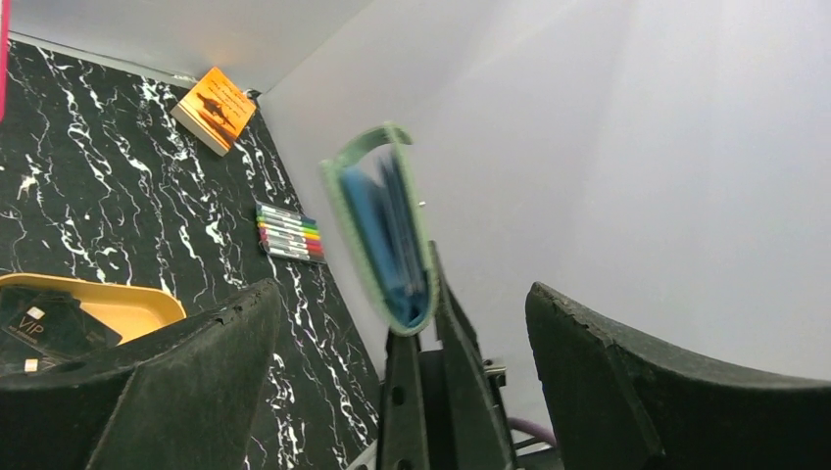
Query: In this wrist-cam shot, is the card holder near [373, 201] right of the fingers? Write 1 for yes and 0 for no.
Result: 0
